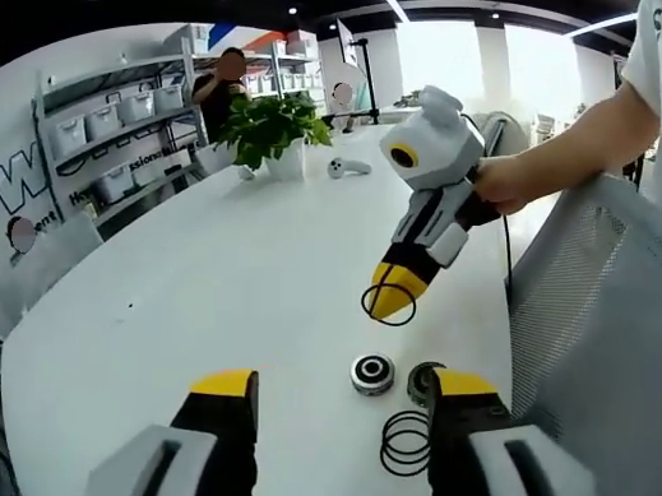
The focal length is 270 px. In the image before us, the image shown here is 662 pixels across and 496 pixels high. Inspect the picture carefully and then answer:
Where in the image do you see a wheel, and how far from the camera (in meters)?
(373, 372), 0.225 meters

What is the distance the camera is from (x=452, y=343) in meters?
0.25

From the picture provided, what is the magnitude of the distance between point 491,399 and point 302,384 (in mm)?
209

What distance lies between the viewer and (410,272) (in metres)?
0.20

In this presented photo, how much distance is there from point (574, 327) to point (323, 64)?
6.24 m

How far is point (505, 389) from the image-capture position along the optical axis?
0.19 meters

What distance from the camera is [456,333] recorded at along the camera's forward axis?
0.26 meters

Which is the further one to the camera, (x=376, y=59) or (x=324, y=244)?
(x=376, y=59)

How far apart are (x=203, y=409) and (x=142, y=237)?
32.34 inches

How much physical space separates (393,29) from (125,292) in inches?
242.34

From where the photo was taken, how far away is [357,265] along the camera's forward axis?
0.40 m

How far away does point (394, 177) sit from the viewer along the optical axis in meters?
0.71

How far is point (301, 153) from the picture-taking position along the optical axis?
0.85 m

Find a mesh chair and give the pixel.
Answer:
[612, 323]

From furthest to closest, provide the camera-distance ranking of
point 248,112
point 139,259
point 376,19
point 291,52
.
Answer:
point 376,19
point 291,52
point 248,112
point 139,259

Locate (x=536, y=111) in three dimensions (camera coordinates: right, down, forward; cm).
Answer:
(398.5, -275.2, 365.6)

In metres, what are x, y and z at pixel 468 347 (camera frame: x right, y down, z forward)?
(0.143, 0.105, 0.243)

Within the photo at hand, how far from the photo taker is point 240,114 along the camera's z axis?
0.76 m

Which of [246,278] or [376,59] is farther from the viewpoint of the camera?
[376,59]

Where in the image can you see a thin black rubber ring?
(385, 305)

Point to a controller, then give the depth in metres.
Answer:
(346, 168), 0.783 metres

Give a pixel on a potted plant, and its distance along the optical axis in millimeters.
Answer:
(268, 131), 750 millimeters
